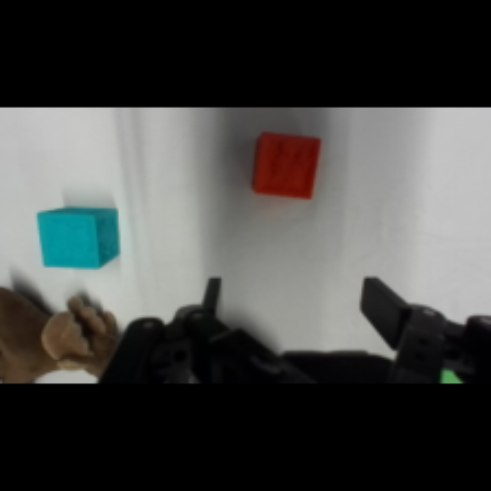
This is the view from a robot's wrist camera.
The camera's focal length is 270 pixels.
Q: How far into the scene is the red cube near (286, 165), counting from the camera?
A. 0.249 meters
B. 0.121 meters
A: A. 0.249 meters
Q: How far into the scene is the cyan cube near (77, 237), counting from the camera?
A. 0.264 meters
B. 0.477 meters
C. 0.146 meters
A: A. 0.264 meters
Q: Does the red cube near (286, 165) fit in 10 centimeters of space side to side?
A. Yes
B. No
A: A. Yes
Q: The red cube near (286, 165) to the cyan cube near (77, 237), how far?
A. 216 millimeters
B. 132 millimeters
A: A. 216 millimeters
